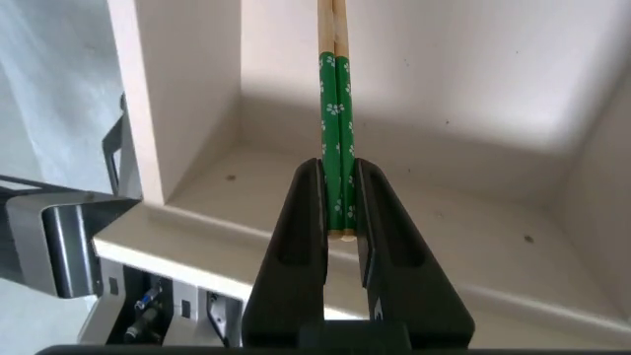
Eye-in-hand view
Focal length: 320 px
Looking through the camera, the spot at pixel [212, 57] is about 27 cm away.
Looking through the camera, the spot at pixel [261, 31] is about 31 cm away.
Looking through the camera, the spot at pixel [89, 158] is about 96 cm away.
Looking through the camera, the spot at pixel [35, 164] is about 103 cm away.
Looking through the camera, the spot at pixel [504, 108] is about 30 cm away.
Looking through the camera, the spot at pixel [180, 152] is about 26 cm away.
